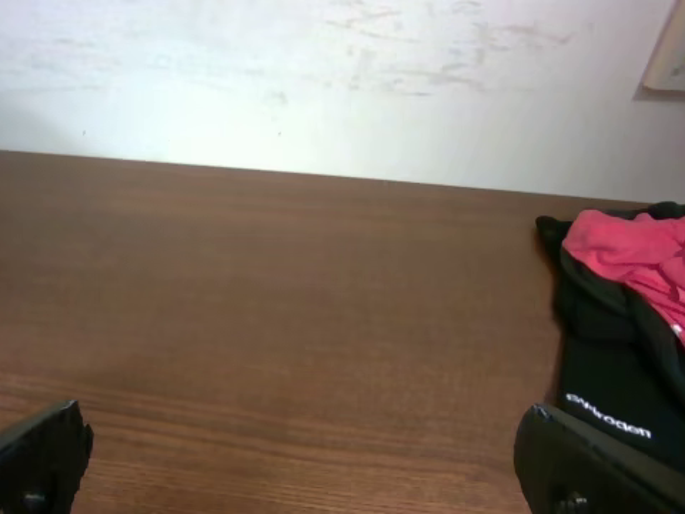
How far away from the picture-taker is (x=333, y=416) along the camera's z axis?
299mm

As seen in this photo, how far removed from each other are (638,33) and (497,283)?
1.076 feet

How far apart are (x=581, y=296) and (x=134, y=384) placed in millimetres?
369

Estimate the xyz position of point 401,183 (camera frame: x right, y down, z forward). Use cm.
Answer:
(7.7, -9.7, 61.9)

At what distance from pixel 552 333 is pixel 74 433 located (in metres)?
0.378

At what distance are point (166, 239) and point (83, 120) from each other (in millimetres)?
261

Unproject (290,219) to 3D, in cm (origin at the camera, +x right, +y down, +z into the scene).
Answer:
(-5.9, -4.2, 51.4)

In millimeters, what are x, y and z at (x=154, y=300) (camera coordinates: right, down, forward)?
(-157, 36, 374)

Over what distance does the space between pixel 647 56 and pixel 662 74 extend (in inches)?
1.05

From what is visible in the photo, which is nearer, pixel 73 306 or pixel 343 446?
pixel 343 446

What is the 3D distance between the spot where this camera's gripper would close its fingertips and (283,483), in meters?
0.188

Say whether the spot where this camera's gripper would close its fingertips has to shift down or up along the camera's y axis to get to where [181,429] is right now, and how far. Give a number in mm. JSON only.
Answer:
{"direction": "down", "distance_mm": 71}

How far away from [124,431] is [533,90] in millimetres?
547

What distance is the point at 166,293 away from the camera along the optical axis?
38.5 cm

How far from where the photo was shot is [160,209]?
1.664ft

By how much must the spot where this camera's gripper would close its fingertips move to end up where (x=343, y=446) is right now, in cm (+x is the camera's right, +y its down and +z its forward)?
(0.9, 8.0, 18.6)

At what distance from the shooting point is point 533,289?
1.451 feet

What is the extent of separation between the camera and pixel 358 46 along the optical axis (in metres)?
0.535

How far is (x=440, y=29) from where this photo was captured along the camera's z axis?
1.720ft

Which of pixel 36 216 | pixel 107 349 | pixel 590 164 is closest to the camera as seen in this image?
pixel 107 349

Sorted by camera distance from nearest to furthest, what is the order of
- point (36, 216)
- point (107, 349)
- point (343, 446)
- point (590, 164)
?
point (343, 446)
point (107, 349)
point (36, 216)
point (590, 164)

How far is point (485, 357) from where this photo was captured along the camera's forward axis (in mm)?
359

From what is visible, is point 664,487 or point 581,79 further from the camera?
point 581,79

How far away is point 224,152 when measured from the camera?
0.604 metres

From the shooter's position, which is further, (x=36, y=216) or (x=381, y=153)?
(x=381, y=153)

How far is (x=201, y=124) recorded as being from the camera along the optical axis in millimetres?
584

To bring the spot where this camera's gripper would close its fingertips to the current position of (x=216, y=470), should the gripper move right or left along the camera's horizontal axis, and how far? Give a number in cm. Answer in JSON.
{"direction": "left", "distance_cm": 6.3}
